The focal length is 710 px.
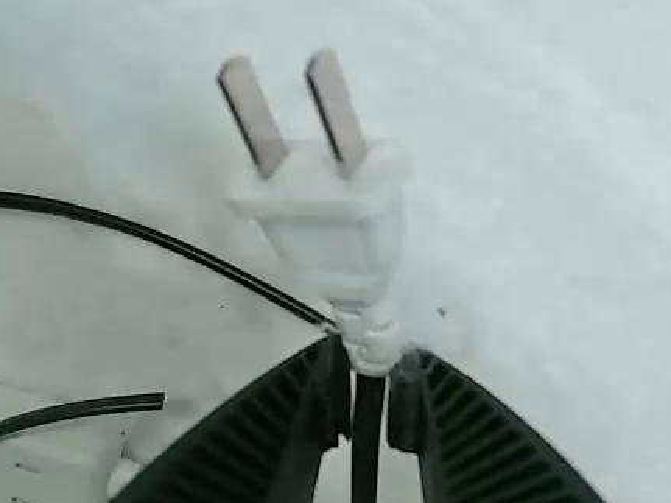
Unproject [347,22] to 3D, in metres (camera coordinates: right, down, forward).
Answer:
(0.003, -0.050, 0.156)

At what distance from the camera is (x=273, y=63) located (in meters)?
0.163

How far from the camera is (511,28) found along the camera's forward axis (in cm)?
14.9

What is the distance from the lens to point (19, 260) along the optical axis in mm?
198

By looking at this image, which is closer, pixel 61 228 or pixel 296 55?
pixel 296 55

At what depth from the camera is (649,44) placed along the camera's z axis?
144 mm

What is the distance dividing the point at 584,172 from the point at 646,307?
1.47 inches

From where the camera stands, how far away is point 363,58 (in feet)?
0.520

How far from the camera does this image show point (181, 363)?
0.201 m

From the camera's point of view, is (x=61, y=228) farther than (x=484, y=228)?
Yes

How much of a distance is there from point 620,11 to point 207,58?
0.091 meters

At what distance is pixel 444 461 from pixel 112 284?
0.402 feet

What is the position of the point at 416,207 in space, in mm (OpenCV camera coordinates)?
(19, -11, 169)

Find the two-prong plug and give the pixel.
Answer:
(318, 195)

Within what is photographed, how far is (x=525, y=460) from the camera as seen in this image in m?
0.098

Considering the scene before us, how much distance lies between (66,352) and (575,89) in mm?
154

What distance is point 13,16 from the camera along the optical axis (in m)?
0.173

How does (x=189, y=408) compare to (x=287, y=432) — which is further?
(x=189, y=408)
